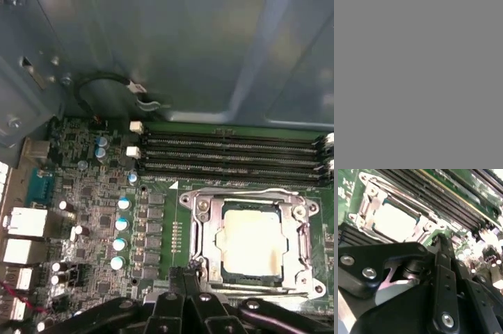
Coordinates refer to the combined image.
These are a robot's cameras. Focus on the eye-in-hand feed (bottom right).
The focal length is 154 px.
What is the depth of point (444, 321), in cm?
6.3
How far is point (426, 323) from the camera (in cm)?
6.7
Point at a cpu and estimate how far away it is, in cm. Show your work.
Pixel: (394, 220)
Endpoints: (376, 212), (412, 234)
Size in the image = √((412 - 376)² + (234 - 212)²) = 42 px
Physical size ≈ 4.7 cm
Depth = focal length · physical size / size in the image = 154 · 4.7 / 42 = 17.2 cm
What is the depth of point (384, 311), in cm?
6.3
